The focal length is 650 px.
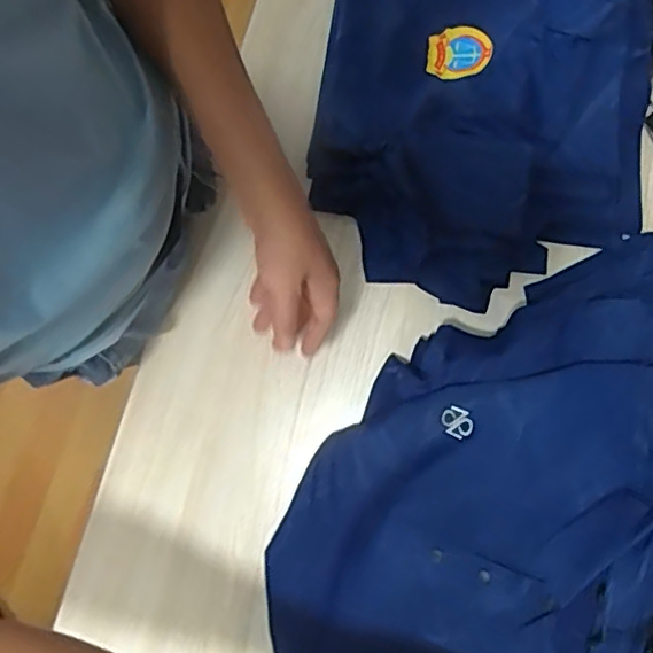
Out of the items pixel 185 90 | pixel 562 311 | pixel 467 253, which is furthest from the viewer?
pixel 467 253

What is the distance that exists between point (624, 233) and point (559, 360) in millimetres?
214

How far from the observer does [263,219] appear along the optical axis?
0.494 meters

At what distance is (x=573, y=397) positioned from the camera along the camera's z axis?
0.571m

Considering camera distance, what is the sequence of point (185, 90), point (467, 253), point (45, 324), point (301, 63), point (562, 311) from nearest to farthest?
point (45, 324) → point (185, 90) → point (562, 311) → point (467, 253) → point (301, 63)

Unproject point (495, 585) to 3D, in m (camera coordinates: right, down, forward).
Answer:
(0.147, 0.220, 0.570)

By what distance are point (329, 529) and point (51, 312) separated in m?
0.360

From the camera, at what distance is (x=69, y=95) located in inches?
14.07

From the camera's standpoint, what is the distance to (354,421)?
71.4cm

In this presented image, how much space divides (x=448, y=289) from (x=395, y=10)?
0.337 m

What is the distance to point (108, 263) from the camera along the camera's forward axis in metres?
0.434

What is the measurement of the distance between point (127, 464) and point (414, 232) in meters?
0.377

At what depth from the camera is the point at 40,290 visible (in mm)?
387

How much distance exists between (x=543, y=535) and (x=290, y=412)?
0.287 metres

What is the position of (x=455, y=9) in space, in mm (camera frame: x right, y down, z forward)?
(154, -383, 732)

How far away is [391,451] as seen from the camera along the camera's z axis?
642mm

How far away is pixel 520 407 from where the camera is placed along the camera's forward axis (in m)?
0.575

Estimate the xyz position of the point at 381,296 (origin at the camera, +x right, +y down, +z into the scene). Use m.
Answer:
(0.063, -0.035, 0.721)

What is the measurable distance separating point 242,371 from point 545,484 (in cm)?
33.9

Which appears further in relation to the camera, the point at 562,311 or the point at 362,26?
the point at 362,26

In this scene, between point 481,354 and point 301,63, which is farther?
point 301,63

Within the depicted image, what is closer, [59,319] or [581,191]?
[59,319]

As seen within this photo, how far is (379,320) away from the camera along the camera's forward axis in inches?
28.29
